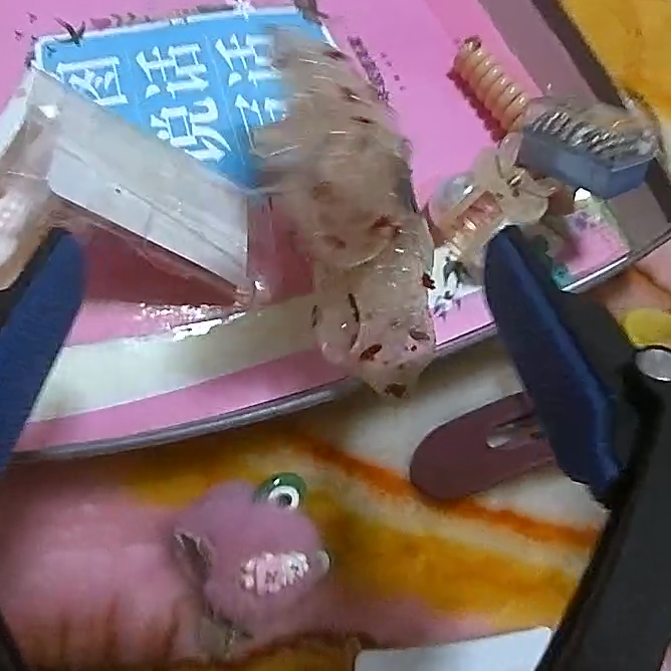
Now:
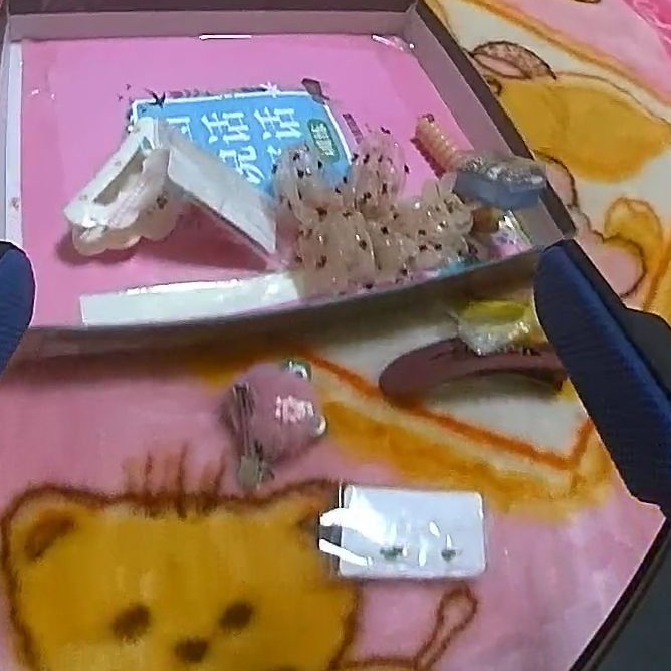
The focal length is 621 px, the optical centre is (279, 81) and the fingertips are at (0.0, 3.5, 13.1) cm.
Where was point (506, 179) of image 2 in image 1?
[598, 148]
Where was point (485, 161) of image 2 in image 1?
[564, 116]
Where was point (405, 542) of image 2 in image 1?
out of view
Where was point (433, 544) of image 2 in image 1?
out of view
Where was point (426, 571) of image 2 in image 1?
out of view
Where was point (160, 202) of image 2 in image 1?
[54, 213]
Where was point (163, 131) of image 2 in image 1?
[63, 95]
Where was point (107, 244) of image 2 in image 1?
out of view
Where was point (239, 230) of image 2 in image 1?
[177, 256]
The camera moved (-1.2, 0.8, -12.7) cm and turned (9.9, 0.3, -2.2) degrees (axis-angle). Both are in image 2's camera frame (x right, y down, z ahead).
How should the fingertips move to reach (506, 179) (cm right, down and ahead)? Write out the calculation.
Match in image 1: (598, 148)
Lens distortion: too large to triangulate
Depth by eye ≈ 31.0 cm
Right of the camera ≈ 12.0 cm
Down from the camera ≈ 5.2 cm
Offset = (right, down, depth) - fingertips = (12.0, 5.2, 31.0) - (0.0, 3.5, 13.1) = (12.0, 1.7, 17.9) cm
Is that point where the fingertips would close? no
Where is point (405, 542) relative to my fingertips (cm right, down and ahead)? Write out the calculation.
Match in image 1: out of view, so can't triangulate
Depth by eye ≈ 19.5 cm
Right of the camera ≈ 5.1 cm
Down from the camera ≈ 18.5 cm
Offset = (right, down, depth) - fingertips = (5.1, 18.5, 19.5) - (0.0, 3.5, 13.1) = (5.1, 15.0, 6.4) cm
Is that point where the fingertips would close? no
